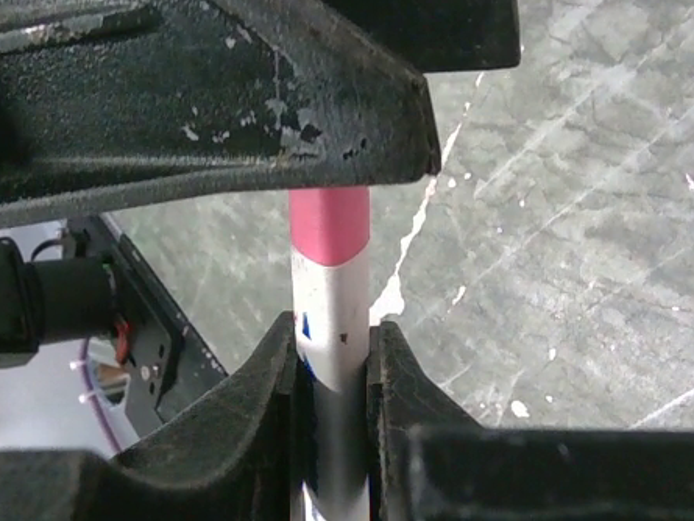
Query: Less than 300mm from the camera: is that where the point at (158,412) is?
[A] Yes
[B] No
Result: [B] No
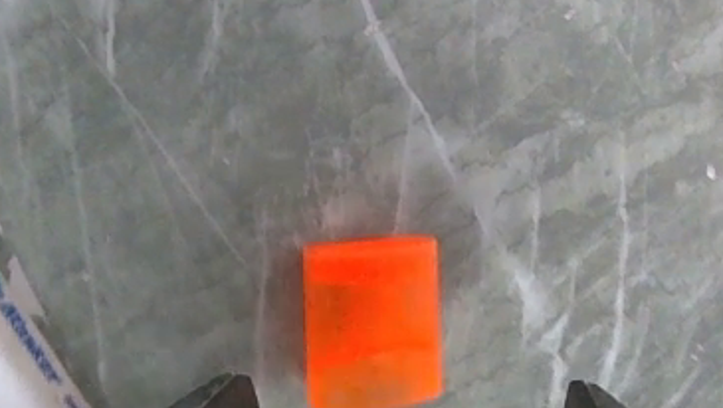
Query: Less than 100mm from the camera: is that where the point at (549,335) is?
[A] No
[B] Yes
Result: [A] No
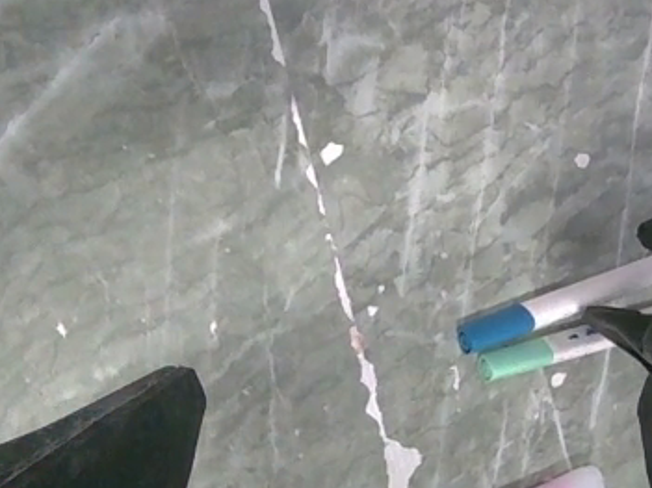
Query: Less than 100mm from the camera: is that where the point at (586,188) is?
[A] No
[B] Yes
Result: [A] No
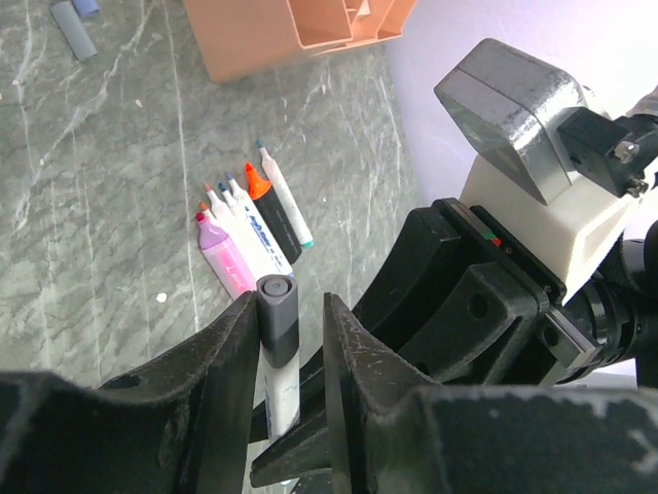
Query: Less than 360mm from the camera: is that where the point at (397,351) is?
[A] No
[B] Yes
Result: [B] Yes
